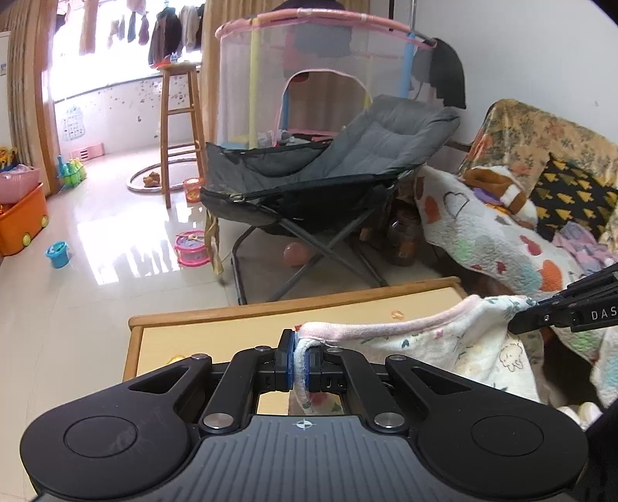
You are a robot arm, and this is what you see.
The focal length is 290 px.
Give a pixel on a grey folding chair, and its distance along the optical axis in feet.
x=328, y=182, 2.7 feet

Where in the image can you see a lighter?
The camera can't see the lighter from here.

